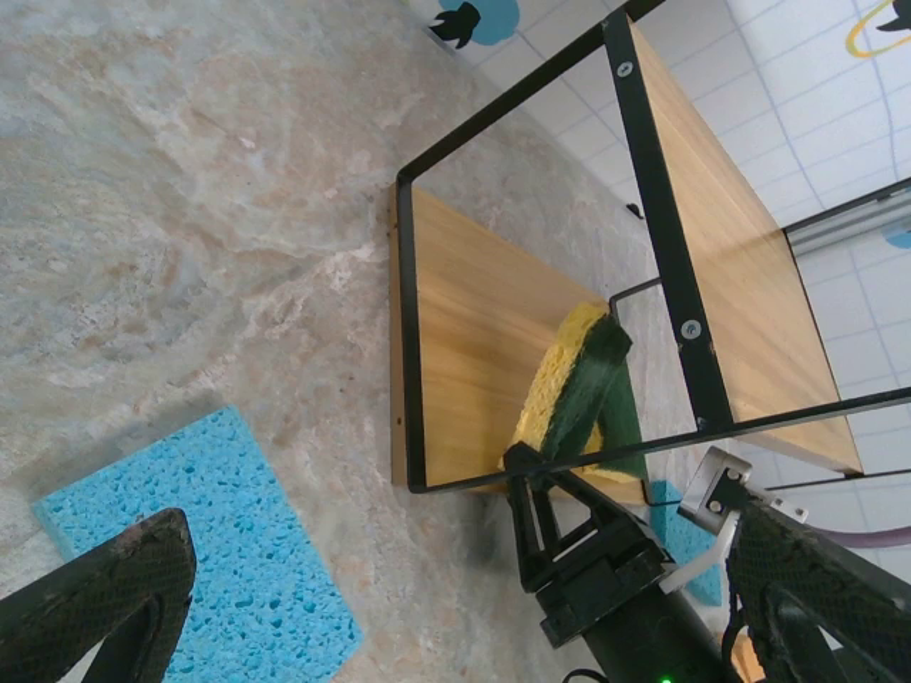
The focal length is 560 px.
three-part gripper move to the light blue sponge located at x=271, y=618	Left: 7.4 cm, then down: 12.3 cm, then forward: 7.4 cm
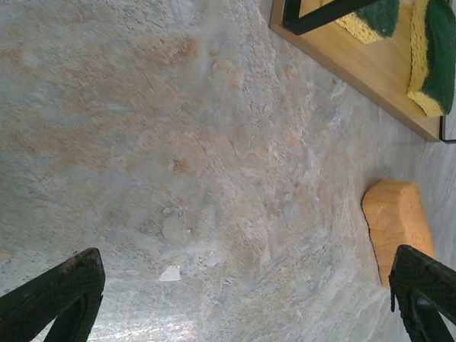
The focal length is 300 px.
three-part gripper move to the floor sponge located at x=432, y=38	Right: 18.6 cm, then up: 4.5 cm, then forward: 24.8 cm
